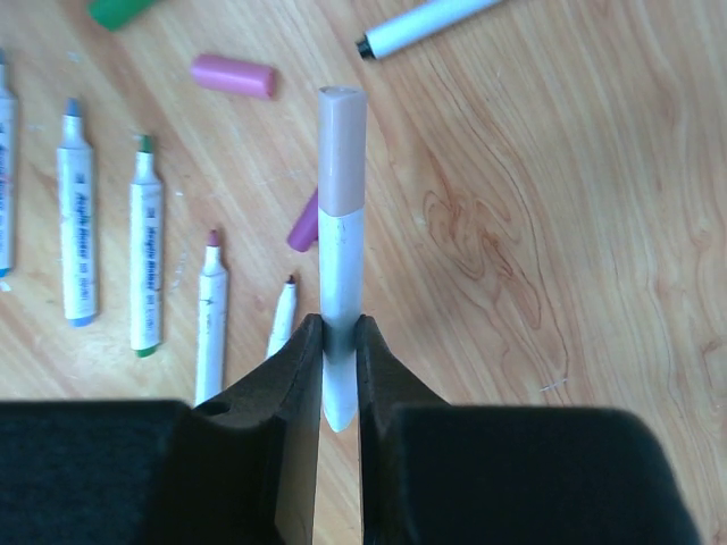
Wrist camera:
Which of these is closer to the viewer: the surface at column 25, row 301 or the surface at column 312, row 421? The surface at column 312, row 421
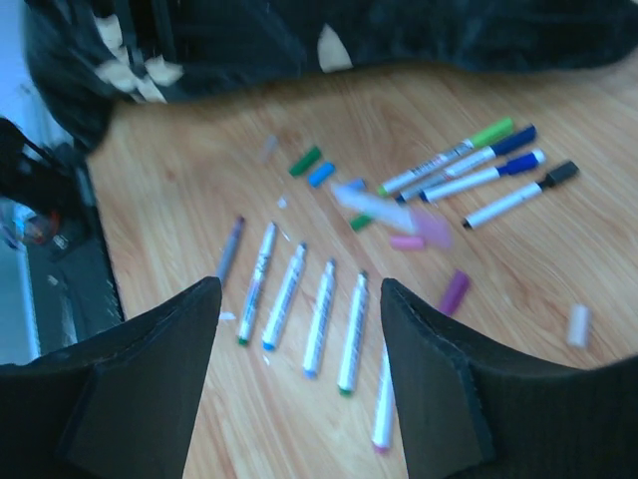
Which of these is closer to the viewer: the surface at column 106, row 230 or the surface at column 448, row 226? The surface at column 448, row 226
